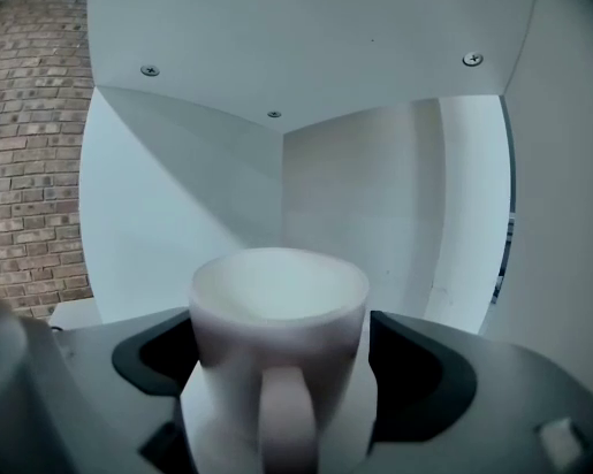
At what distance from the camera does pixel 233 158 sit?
0.587ft

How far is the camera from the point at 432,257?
0.206 meters

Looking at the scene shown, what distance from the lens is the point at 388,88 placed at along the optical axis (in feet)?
0.392

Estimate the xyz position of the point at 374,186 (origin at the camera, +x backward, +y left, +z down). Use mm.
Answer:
(-247, -119, -75)

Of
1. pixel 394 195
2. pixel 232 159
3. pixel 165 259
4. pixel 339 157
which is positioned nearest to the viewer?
pixel 165 259

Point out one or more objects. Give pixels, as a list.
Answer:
- cup (278, 327)

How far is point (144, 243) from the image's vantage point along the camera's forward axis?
12.4 cm

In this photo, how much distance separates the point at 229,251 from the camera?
19.6 centimetres

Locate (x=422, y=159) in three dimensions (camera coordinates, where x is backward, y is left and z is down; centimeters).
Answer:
(-20.1, -17.6, -10.6)

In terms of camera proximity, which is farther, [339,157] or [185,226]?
[339,157]

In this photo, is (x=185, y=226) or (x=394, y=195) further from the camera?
(x=394, y=195)

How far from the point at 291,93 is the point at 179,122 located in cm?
11.3

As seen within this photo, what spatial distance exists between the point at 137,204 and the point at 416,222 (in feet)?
1.062

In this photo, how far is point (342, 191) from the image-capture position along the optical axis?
0.273 metres

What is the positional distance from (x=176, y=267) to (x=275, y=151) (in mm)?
192

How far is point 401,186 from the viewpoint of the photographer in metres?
0.227

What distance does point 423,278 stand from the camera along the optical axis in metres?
0.217

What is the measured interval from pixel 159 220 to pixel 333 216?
9.60 inches
